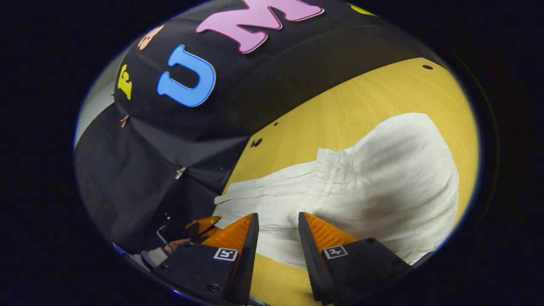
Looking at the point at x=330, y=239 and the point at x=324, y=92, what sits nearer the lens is the point at x=330, y=239.
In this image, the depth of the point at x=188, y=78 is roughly 36.5 centimeters.
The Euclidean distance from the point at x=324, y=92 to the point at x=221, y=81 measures 40.2 centimeters.
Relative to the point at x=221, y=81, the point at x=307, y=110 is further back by 8.7 centimeters.
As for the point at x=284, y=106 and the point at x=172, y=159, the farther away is the point at x=172, y=159.
